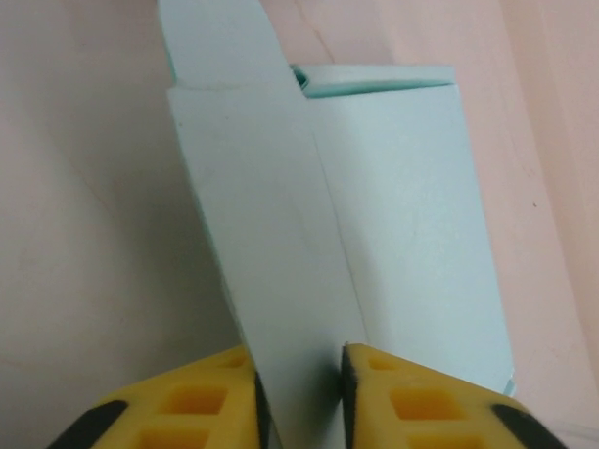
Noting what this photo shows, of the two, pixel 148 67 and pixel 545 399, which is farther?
pixel 545 399

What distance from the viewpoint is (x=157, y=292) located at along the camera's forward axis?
10.8 cm

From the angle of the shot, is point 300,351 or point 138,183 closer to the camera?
point 300,351

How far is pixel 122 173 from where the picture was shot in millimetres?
104

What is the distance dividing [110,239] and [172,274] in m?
0.02

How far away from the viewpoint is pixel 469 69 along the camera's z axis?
0.943 ft

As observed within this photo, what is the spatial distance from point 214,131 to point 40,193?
5.0 cm

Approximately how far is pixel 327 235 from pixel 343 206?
16 millimetres

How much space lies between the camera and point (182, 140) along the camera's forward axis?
0.07 metres

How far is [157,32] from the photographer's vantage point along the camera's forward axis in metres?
0.11

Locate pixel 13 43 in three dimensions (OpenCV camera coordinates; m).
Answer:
(-0.067, -0.042, 0.089)

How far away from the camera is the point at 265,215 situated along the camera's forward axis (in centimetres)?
7.9

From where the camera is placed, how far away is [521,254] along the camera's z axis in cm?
34.0

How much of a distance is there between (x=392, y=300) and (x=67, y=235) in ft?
0.31

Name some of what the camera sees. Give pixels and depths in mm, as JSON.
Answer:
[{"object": "blue box", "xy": [401, 214], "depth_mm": 132}, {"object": "table", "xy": [78, 234], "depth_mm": 96}]

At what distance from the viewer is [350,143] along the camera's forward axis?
0.373 feet

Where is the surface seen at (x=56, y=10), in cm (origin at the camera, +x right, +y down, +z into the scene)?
(-6.1, -5.4, 9.6)

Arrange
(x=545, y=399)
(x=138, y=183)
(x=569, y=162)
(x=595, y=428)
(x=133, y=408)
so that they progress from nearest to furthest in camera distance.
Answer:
(x=133, y=408) < (x=138, y=183) < (x=545, y=399) < (x=569, y=162) < (x=595, y=428)
